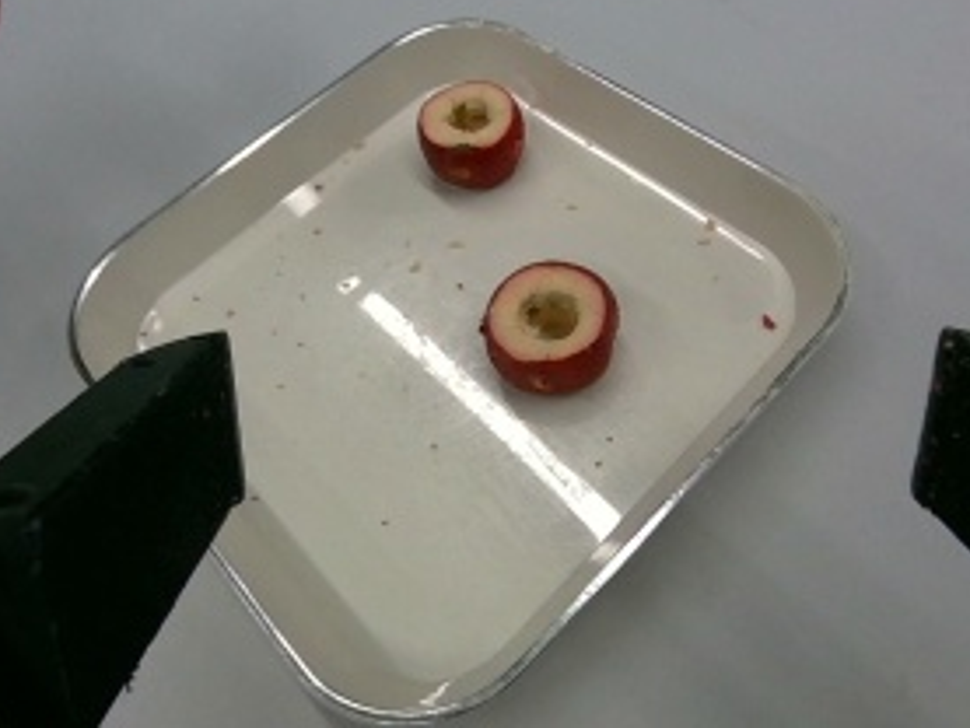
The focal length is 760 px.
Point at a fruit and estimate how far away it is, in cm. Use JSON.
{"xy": [551, 320], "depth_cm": 17.1}
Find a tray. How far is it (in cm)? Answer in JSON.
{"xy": [453, 505], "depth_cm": 16.7}
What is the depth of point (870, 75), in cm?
22.1
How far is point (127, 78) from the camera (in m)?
0.270
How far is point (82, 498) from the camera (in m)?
0.063
